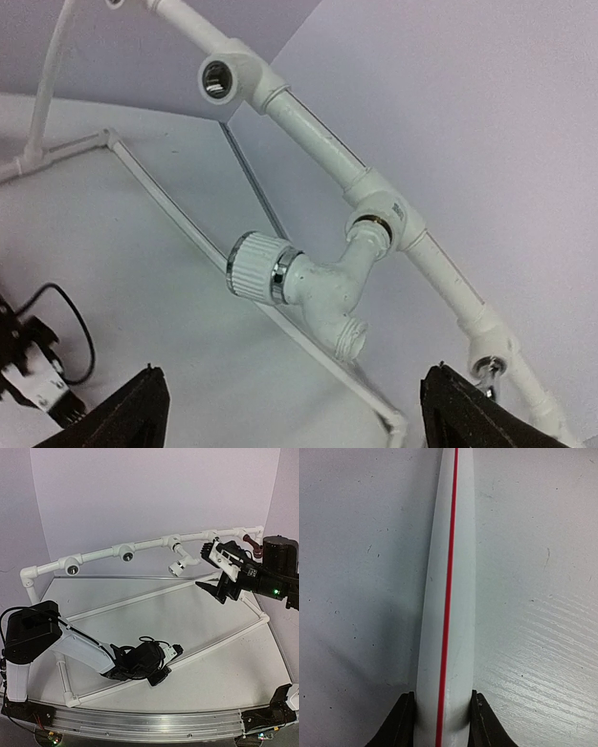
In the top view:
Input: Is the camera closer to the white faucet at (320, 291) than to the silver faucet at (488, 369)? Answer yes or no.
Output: yes
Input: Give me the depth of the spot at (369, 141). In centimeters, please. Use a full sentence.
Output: The spot at (369, 141) appears at a camera distance of 68.9 centimeters.
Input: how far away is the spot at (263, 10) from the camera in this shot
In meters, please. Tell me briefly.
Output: The depth of the spot at (263, 10) is 0.706 meters.
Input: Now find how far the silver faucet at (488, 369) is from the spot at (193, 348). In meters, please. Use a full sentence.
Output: Measured in 3D, the distance from the spot at (193, 348) to the silver faucet at (488, 369) is 0.425 meters.
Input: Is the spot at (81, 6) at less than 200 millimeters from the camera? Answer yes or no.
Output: no
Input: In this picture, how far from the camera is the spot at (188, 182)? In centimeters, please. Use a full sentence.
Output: The estimated depth of the spot at (188, 182) from the camera is 70.9 centimeters.
